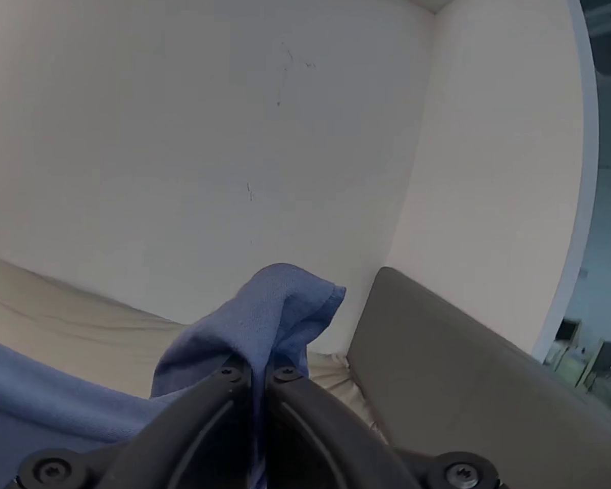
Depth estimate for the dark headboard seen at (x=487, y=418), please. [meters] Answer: approximately 0.53m
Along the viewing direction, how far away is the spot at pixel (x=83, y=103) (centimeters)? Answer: approximately 90cm
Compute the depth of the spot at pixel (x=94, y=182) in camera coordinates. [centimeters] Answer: approximately 99cm
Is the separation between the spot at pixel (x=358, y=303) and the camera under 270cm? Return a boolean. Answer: true
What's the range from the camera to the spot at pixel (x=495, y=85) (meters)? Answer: approximately 0.78m
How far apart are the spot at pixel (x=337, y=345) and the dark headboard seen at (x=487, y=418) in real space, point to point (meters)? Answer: approximately 0.89m
